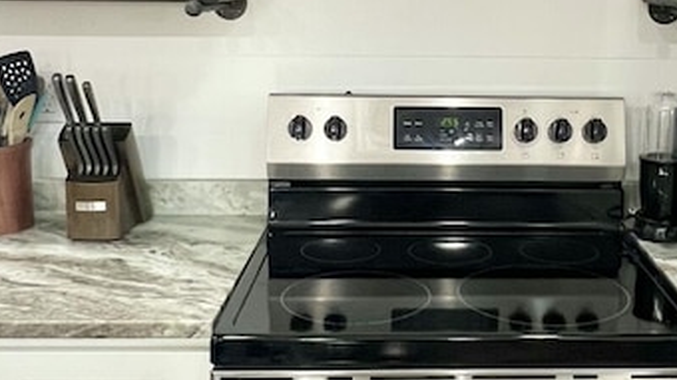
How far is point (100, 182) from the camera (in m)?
1.934
